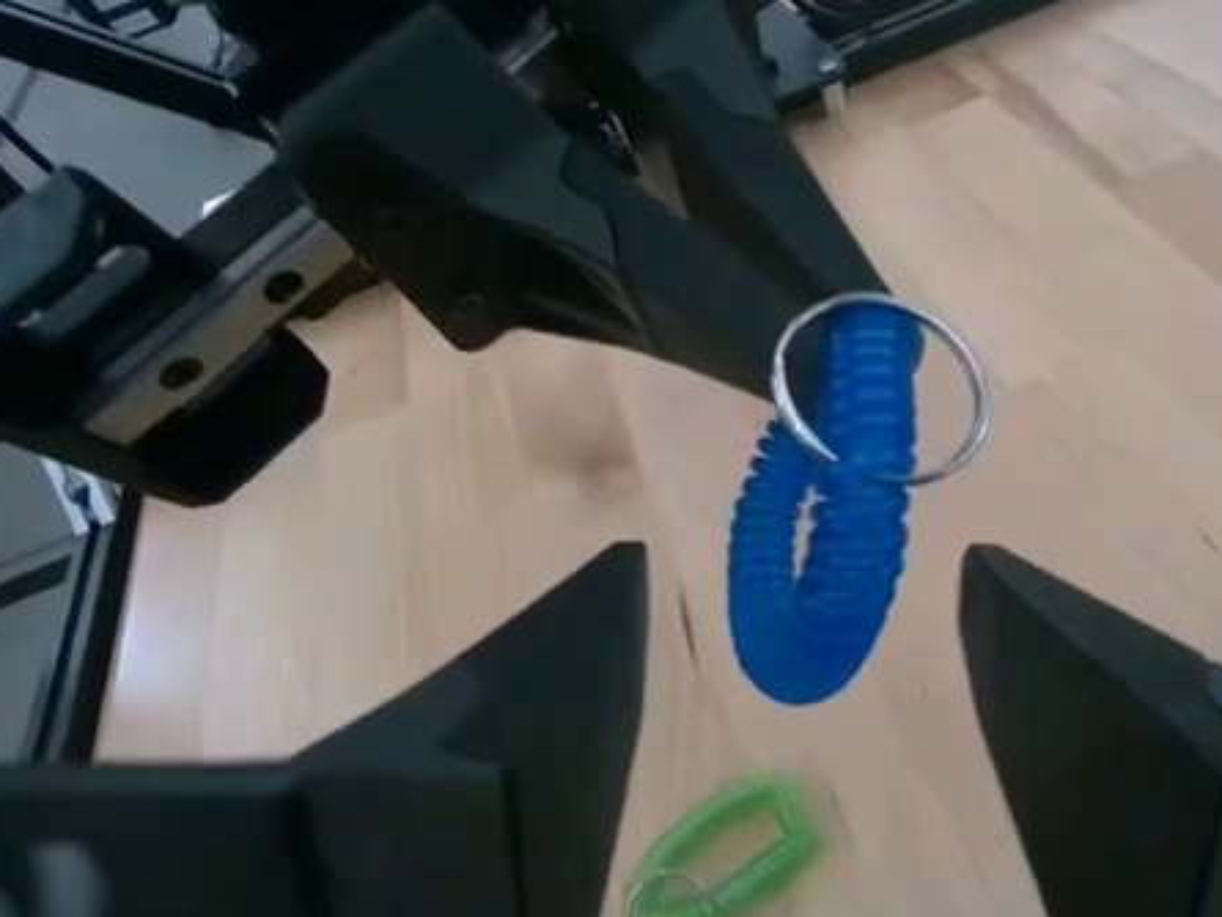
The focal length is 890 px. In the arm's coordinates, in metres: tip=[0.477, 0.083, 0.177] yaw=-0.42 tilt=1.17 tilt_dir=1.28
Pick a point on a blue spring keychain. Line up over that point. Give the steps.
Blue spring keychain: at (805, 616)
Where the gripper would land: (811, 596)
Gap right in the image ≈ 0.002 m
Gap up in the image ≈ -0.011 m
Image right, in the arm's axes = (cos(yaw), sin(yaw)) = (cos(-0.42), sin(-0.42)) = (0.913, -0.408)
Image up, in the arm's axes = (-sin(yaw), cos(yaw)) = (0.408, 0.913)
Move = gap right × image right + gap up × image up = 0.002 × (0.913, -0.408) + (-0.011) × (0.408, 0.913) = (-0.003, -0.011) m
Target = tip + move = (0.477, 0.083) + (-0.003, -0.011) = (0.474, 0.072) m
Length of the move = √((-0.003)² + (-0.011)²) = 0.011 m
Lined up already (within 0.02 m)? 0.011 < 0.02, so yes
